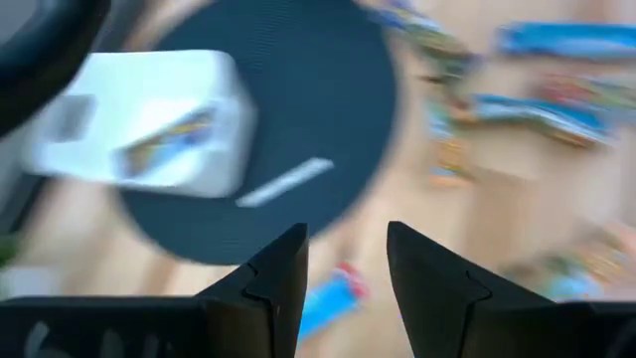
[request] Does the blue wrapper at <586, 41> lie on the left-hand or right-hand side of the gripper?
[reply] right
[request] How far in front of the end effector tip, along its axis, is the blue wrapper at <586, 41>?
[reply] ~24.0 cm
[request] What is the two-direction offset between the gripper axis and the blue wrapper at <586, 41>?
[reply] 24.6 cm right, 7.8 cm up
